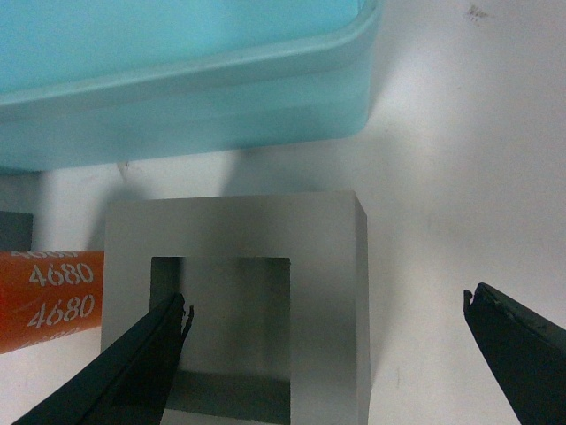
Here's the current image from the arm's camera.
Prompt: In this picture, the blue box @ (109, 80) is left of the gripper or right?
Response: Left.

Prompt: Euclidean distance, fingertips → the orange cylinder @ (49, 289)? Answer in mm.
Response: 133 millimeters.

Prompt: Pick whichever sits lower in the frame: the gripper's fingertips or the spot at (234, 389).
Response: The spot at (234, 389).

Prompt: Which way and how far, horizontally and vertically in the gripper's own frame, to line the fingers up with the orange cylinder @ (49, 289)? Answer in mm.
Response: 117 millimeters left and 42 millimeters down.

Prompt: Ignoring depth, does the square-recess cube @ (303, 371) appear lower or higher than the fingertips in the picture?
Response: Lower.

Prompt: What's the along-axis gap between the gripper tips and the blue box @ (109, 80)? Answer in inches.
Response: 1.8 inches.

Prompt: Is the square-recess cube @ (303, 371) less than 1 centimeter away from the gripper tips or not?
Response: No.

